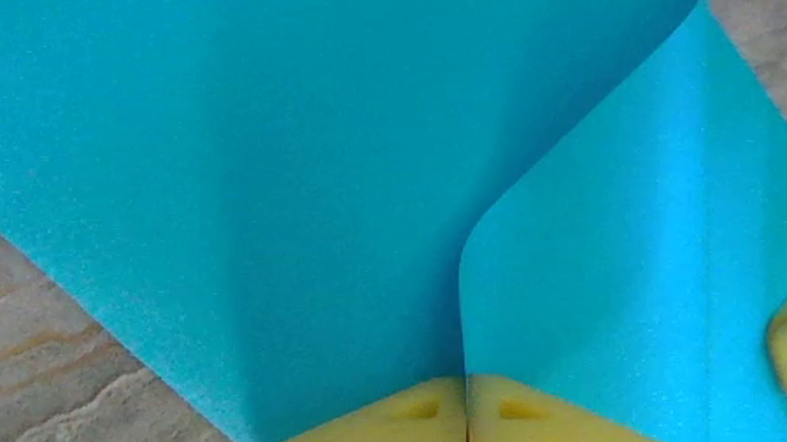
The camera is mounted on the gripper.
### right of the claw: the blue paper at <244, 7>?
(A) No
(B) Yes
A

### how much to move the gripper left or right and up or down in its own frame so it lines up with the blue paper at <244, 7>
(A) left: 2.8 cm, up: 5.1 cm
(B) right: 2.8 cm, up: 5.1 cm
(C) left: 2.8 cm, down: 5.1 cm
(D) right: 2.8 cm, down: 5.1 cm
A

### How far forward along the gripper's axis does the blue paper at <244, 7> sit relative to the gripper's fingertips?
1.6 cm

